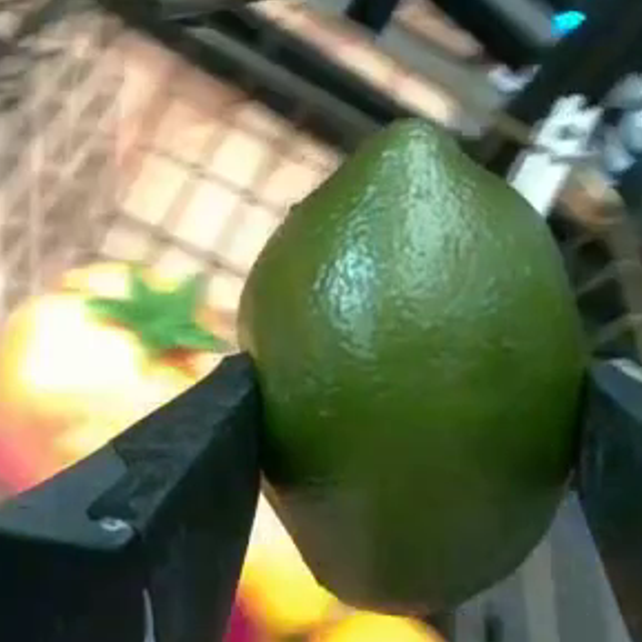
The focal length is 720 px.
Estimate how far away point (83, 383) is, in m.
0.21
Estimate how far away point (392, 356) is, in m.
0.09
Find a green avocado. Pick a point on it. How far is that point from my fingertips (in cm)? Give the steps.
Where the fingertips would meet: at (410, 401), depth ≈ 11.0 cm
Green avocado: at (414, 334), depth ≈ 8.8 cm
Forward = object depth - fingertip depth = 8.8 - 11.0 = -2.2 cm
Right of the fingertips ≈ -0.2 cm
Down from the fingertips ≈ -1.2 cm
Distance = sqrt(forward^2 + right^2 + down^2) = sqrt((-2.2)^2 + (-0.2)^2 + (-1.2)^2) = 2.5 cm
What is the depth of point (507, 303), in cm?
9.1
